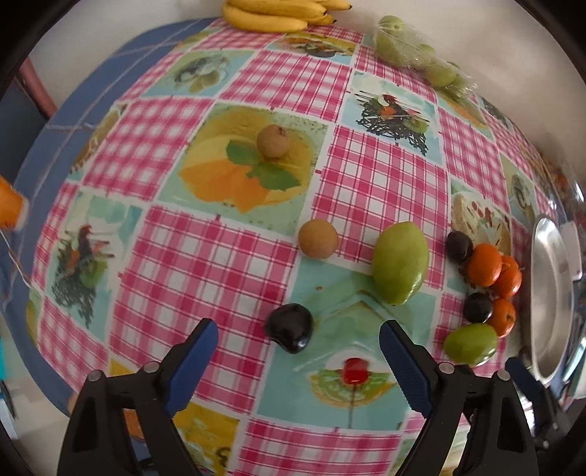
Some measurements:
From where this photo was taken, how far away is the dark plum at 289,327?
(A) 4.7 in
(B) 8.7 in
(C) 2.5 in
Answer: (A) 4.7 in
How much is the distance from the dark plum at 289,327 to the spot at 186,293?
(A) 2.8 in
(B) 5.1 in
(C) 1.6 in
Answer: (A) 2.8 in
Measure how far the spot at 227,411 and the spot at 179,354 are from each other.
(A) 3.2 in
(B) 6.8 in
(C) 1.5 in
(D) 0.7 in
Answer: (A) 3.2 in
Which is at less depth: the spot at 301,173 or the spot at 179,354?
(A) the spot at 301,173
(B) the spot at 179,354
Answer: (B) the spot at 179,354
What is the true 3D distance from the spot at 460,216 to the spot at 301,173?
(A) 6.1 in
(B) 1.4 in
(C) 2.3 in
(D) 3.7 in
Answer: (A) 6.1 in
